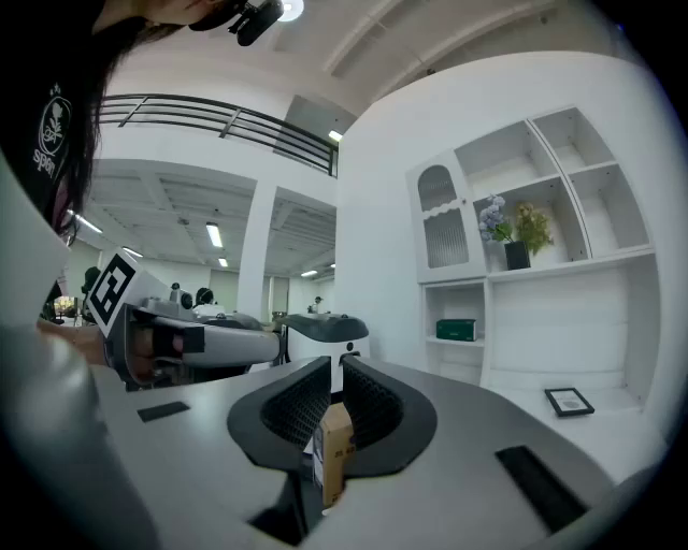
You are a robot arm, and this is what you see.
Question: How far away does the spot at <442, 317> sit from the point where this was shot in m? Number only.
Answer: 0.69

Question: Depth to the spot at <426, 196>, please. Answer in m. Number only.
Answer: 0.58

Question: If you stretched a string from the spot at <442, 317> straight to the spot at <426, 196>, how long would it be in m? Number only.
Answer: 0.55

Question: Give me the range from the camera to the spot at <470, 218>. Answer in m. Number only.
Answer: 0.44

